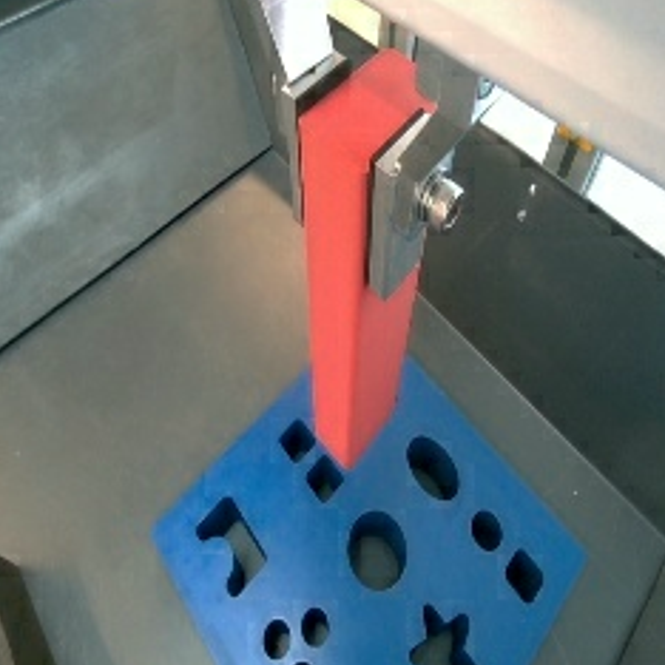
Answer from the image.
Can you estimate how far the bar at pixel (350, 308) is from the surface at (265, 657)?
Close to 23 cm.
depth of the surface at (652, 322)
Roughly 32 cm.
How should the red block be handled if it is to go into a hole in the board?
Keep it upright and firmly gripped, line it up with a hole that matches its shape, and lower it gently without forcing it.
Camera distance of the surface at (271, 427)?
It's roughly 36 cm from the lens.
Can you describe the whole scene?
A metal gripper holds a long red block upright above a blue board with holes of various shapes, including round, square and star-like ones. The board lies on a grey-brown surface with dark panels around it. Bright white areas show in the background at the top right.
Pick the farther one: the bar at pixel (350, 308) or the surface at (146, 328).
It would be the surface at (146, 328).
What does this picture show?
It shows a robot-style gripper holding a red block over a blue board with variously shaped cut-outs.
